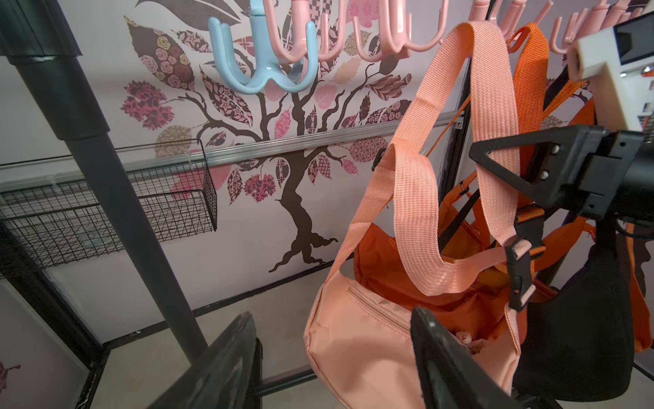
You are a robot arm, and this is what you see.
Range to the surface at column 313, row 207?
approx. 739 mm
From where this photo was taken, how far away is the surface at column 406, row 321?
approx. 354 mm
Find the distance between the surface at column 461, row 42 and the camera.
approx. 243 mm
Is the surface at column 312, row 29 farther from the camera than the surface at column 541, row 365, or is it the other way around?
the surface at column 541, row 365
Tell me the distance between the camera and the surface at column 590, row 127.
approx. 173 mm
